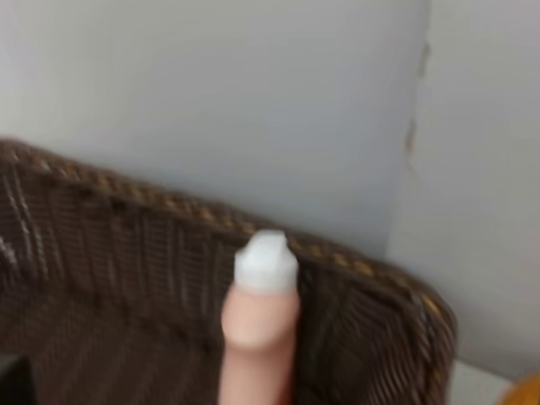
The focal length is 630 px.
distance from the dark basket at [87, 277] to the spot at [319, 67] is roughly 10 inches
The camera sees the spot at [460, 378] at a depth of 16 inches.
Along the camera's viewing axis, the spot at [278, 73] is 13 inches out.
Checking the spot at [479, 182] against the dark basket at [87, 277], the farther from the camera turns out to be the dark basket at [87, 277].
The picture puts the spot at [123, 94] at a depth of 16 inches.
